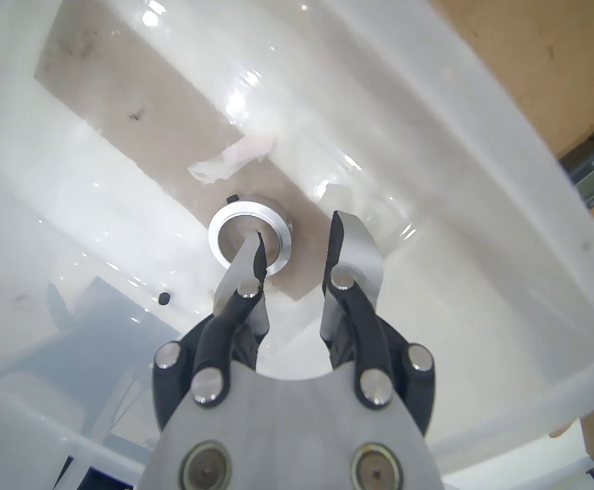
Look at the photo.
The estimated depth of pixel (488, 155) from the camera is 11 cm.
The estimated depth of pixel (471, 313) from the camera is 16 cm.
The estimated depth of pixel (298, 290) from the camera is 16 cm.
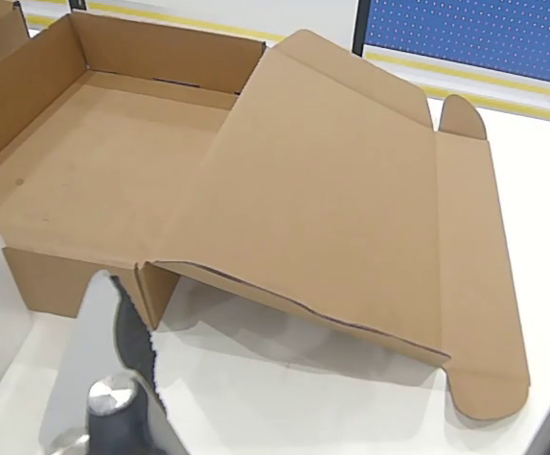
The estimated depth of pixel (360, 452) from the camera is 27 cm.
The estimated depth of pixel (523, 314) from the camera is 34 cm.
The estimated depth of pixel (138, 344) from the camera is 11 cm.
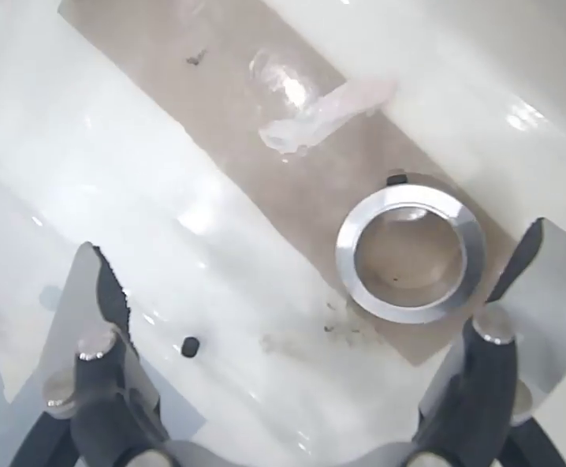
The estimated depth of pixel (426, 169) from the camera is 13 cm.
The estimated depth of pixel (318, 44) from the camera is 13 cm.
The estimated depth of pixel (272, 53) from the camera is 14 cm.
